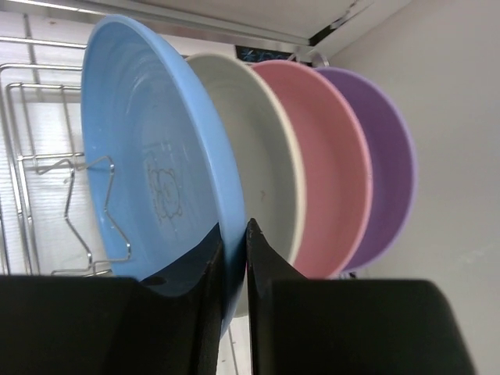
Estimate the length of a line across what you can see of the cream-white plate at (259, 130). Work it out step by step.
Real size ≈ 13.1 cm
Edge pixels: (225, 56), (299, 247)
Apparent size = sqrt((299 - 225)^2 + (247 - 56)^2) = 205 px
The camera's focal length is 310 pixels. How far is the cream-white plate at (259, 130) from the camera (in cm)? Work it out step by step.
Distance from the camera = focal length * real size / apparent size = 310 * 13.1 / 205 = 19.8 cm
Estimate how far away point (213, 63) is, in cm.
21.2
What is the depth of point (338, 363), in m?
0.029
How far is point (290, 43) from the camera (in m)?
0.477
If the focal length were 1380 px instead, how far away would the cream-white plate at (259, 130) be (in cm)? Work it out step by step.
Distance from the camera = focal length * real size / apparent size = 1380 * 13.1 / 205 = 88.2 cm
